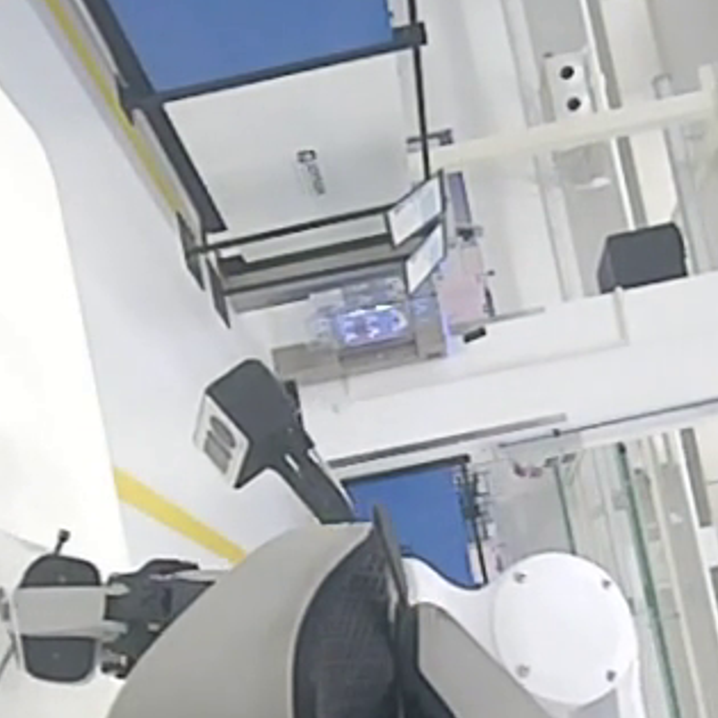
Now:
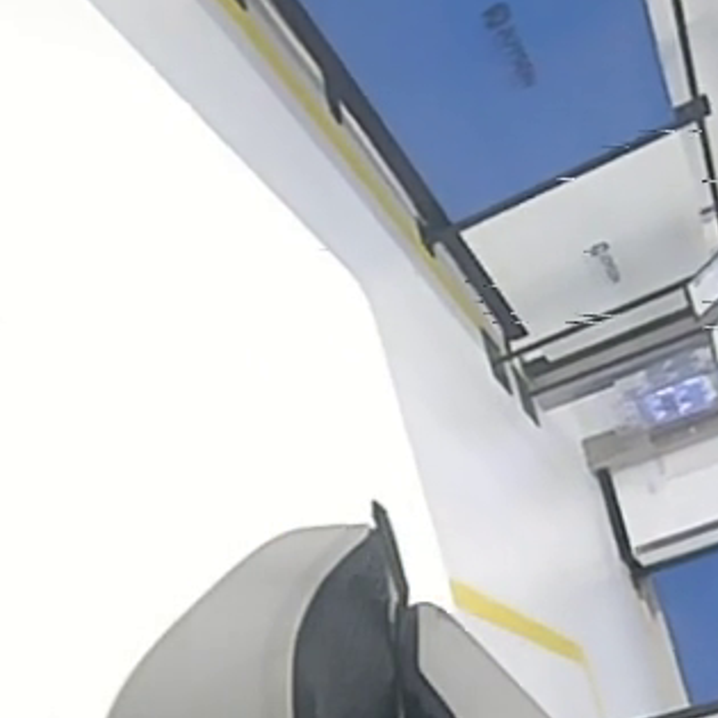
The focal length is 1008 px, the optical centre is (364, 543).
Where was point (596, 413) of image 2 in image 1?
[288, 324]
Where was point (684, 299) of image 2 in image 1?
[384, 225]
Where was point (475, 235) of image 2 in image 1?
[179, 112]
